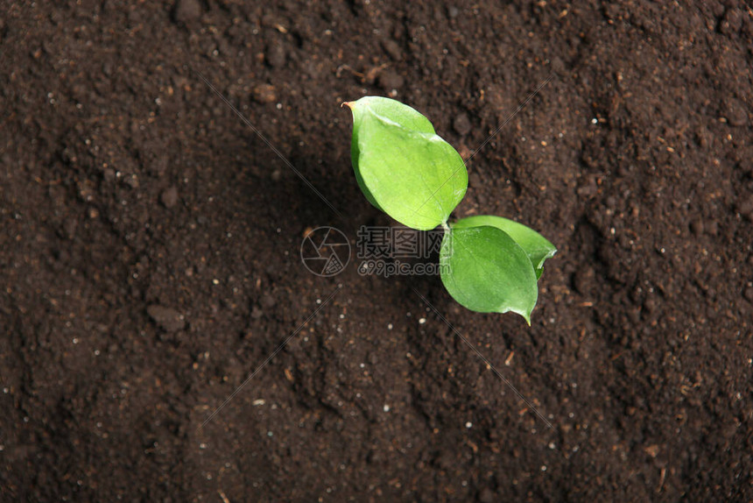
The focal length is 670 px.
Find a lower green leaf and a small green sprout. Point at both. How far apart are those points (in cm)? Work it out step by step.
Lower green leaf: pixel (518, 235), depth ≈ 19.3 cm
Small green sprout: pixel (431, 201), depth ≈ 18.0 cm
Gap across the image ≈ 2.8 cm
Depth gap = 19.3 - 18.0 = 1.3 cm
Distance = sqrt(gap across the image^2 + depth gap^2) = sqrt(2.8^2 + 1.3^2) = 3.1 cm
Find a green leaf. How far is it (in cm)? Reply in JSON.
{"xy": [404, 163], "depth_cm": 17.2}
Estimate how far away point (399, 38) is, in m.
0.208
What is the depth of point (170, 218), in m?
0.202
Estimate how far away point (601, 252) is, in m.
0.207
